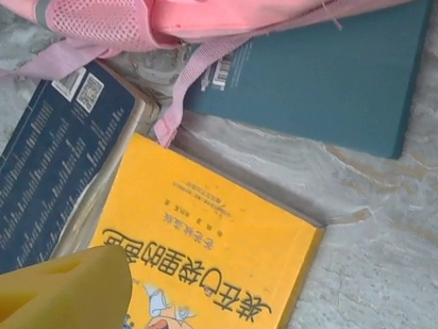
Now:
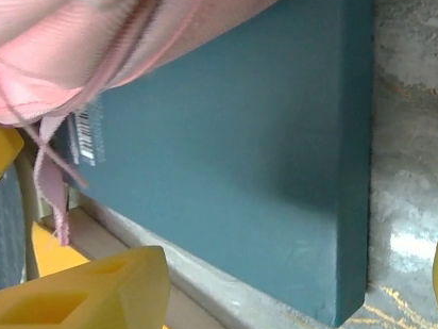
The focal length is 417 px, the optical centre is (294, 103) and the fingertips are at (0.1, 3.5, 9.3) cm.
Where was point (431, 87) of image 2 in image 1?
out of view
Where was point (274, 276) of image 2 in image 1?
[358, 137]
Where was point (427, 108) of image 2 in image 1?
out of view
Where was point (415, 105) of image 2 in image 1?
out of view
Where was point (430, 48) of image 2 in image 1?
out of view
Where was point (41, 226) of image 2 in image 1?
[144, 136]
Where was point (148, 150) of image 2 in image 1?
[283, 77]
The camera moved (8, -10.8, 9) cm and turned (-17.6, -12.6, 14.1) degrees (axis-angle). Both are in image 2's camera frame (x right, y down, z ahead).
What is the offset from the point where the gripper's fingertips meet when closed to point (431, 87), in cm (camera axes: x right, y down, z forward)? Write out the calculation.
In image 1: out of view, so can't triangulate
Estimated depth ≈ 9.0 cm
Right of the camera = (x − centre x) × depth ÷ focal length = (431 − 294) × 9.0 ÷ 417 = 3.0 cm
Down from the camera = (y − centre y) × depth ÷ focal length = (87 − 103) × 9.0 ÷ 417 = -0.3 cm
From the fingertips = (right, down, depth) − fingertips = (3.0, -0.3, 9.0) − (0.1, 3.5, 9.3) = (2.9, -3.8, -0.3) cm
Is that point where the fingertips would close? no
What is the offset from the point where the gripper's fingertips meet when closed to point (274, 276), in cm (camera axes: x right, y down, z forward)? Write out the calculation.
In image 1: (358, 137)
Lens distortion: small
Without the rotation = (358, 137) rotated by (17.6, 12.6, -14.1) degrees = (450, -25)
Disparity in y = -25 − 276 = -301 px
Pixels from centre = -25 − 103 = -128 px
Depth = (focal length × move down − pixels from centre × move ahead) ÷ disparity = (417 × (-10.8) − (-128) × 9) ÷ (-301) = (-4503.6 − (-1152)) ÷ (-301) = -3351.6 ÷ (-301) = 11.1 cm
Right of the camera = (x − centre x) × depth ÷ focal length = (274 − 294) × 11.1 ÷ 417 = -0.5 cm
Down from the camera = (y − centre y) × depth ÷ focal length = (276 − 103) × 11.1 ÷ 417 = 4.6 cm
From the fingertips = (right, down, depth) − fingertips = (-0.5, 4.6, 11.1) − (0.1, 3.5, 9.3) = (-0.6, 1.1, 1.8) cm
Is that point where the fingertips would close? maybe
